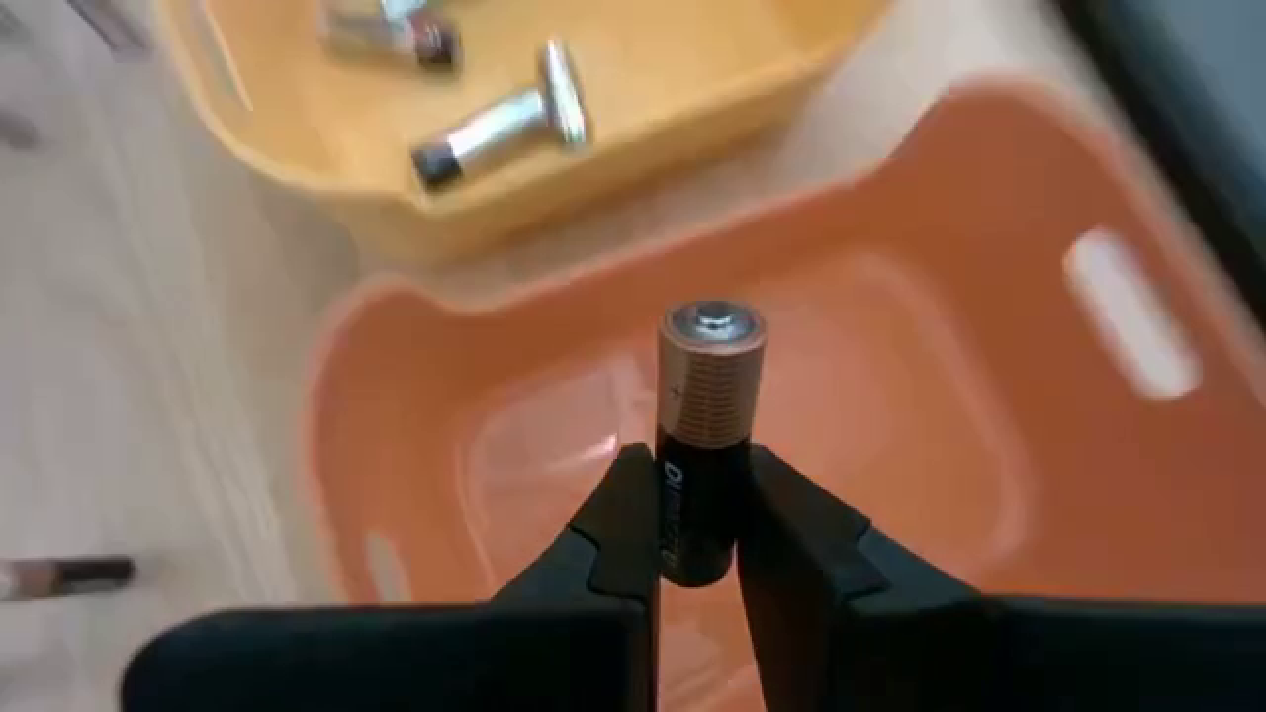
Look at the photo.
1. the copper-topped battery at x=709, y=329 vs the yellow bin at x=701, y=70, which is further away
The yellow bin.
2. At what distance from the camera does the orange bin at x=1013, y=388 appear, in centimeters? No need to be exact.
20 centimeters.
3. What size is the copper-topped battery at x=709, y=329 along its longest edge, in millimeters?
19 millimeters.
